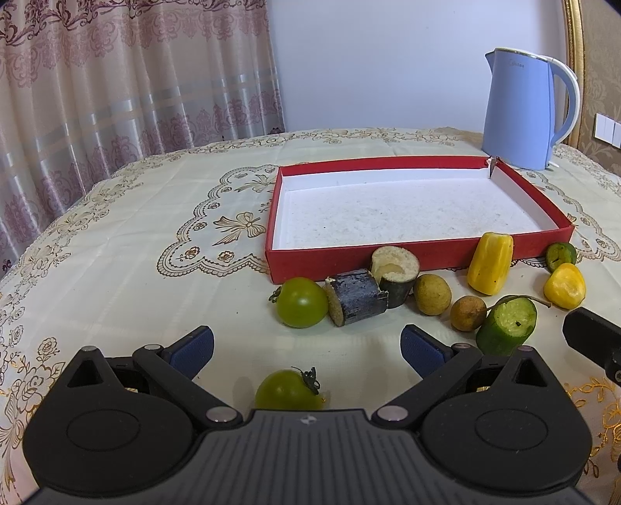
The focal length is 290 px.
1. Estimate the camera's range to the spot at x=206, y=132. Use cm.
96.8 centimetres
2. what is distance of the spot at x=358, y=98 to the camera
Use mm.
1157 millimetres
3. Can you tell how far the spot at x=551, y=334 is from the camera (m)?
0.160 metres
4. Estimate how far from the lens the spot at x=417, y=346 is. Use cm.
12.0 centimetres
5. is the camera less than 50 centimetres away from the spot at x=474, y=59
No
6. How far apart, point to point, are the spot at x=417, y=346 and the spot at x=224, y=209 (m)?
0.305 metres
